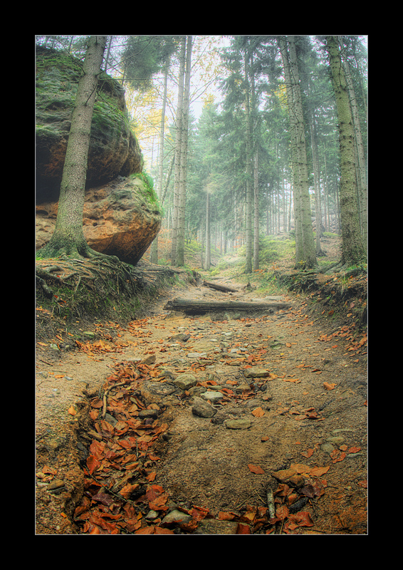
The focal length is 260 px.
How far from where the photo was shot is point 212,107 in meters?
16.8

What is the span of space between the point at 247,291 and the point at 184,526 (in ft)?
33.0

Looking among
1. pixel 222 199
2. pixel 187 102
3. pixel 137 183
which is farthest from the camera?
pixel 222 199

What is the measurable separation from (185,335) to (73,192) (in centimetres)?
354

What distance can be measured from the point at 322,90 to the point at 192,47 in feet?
38.9

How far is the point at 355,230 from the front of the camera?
511cm

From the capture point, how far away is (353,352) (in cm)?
282

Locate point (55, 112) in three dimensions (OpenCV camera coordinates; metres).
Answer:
(-3.35, -3.98, 5.90)

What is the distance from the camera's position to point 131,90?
27.7ft

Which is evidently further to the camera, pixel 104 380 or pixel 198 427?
pixel 104 380

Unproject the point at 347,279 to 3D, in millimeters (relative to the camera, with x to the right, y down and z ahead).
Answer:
(2439, -89, 4270)

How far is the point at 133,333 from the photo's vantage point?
15.1 ft

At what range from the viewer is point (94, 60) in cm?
505

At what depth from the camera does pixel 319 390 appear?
2373 millimetres

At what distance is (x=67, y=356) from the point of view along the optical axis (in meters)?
2.90

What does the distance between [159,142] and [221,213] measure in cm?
871

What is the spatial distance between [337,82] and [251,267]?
11.2 m

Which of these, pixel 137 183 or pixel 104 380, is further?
pixel 137 183

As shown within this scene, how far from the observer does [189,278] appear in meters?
11.3

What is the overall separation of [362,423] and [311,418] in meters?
0.34

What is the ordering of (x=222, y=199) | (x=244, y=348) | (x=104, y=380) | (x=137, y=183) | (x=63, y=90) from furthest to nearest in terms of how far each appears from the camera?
(x=222, y=199), (x=137, y=183), (x=63, y=90), (x=244, y=348), (x=104, y=380)

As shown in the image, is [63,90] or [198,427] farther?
[63,90]

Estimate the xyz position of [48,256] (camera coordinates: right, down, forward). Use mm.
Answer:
(-2778, -522, 4637)
